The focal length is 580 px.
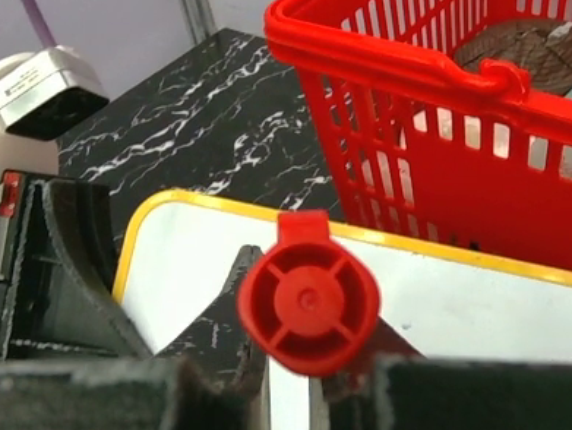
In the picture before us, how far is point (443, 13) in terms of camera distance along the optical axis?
46.4 centimetres

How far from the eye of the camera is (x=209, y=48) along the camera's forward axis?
80.6 cm

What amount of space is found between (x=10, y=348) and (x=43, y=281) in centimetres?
3.3

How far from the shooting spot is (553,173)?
27.1cm

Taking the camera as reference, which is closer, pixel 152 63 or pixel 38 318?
pixel 38 318

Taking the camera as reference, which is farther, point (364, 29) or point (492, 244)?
point (364, 29)

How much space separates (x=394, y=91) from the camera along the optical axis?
0.286m

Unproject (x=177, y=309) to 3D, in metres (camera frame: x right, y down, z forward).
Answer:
(-0.051, 0.045, 0.276)

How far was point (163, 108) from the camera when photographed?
0.715 meters

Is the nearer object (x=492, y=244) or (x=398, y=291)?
(x=398, y=291)

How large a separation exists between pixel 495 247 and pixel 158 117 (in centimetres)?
48.0

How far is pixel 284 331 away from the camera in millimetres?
71

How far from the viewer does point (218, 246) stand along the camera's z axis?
273 millimetres

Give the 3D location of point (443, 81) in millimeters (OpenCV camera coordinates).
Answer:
(73, -62, 261)

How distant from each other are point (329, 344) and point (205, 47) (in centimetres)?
79.2

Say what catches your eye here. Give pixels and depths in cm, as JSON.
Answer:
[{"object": "board", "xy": [528, 332], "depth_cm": 23.9}]

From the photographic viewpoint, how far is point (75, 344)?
10.67 inches

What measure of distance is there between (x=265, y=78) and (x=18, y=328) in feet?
1.724
